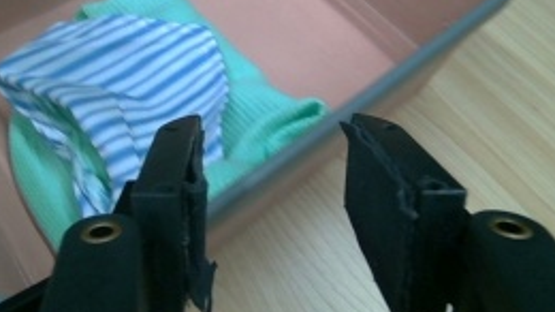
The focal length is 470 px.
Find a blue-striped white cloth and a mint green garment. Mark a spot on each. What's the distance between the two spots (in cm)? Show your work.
Blue-striped white cloth: pixel (118, 71), depth: about 23.0 cm
Mint green garment: pixel (270, 116), depth: about 21.7 cm
Offset across the image: about 7.7 cm
Depth offset = 23.0 - 21.7 = 1.3 cm
Distance = sqrt(offset across the image^2 + depth offset^2) = sqrt(7.7^2 + 1.3^2) = 7.8 cm
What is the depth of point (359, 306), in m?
0.209
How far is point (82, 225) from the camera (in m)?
0.070
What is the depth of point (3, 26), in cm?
27.0
